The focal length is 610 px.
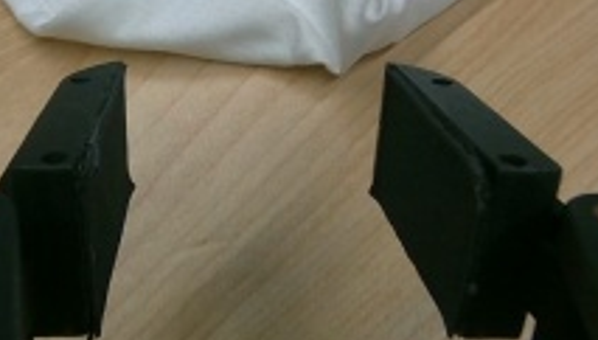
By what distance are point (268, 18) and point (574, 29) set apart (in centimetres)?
8.2

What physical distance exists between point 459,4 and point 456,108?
0.294 ft

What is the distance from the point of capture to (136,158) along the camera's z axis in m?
0.143

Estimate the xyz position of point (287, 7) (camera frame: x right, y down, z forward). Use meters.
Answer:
(-0.003, -0.042, 0.157)

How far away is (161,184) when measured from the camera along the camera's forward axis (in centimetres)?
14.1

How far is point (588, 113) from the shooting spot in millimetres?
160

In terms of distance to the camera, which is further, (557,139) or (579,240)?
(557,139)

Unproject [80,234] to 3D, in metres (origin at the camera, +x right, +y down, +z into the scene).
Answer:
(-0.028, 0.008, 0.076)

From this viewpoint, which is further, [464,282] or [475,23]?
[475,23]

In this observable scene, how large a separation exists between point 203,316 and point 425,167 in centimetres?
6.0

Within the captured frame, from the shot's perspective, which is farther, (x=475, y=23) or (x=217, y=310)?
(x=475, y=23)

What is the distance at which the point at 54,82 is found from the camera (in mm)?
149

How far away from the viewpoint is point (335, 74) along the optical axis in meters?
0.158

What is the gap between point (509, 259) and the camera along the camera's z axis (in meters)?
0.084

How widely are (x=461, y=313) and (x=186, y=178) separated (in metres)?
0.074

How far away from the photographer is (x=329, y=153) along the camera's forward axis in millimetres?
148

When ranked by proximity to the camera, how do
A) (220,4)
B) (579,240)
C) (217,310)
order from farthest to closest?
(220,4) > (217,310) > (579,240)

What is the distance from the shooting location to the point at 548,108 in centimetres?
15.9

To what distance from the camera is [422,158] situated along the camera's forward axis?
0.096 meters

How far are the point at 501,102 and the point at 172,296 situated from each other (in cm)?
9.3

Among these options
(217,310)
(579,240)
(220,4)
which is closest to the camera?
(579,240)

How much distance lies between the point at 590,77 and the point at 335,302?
0.089m

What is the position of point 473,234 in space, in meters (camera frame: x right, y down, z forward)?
(0.022, 0.008, 0.083)
